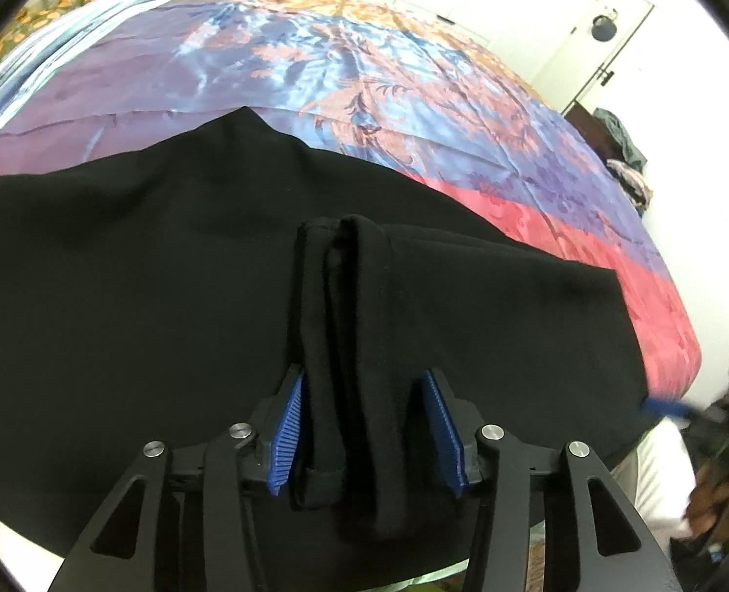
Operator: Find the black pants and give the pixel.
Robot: (147, 286)
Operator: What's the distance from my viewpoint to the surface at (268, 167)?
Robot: about 15.2 centimetres
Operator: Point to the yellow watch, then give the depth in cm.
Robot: This photo doesn't show any yellow watch.
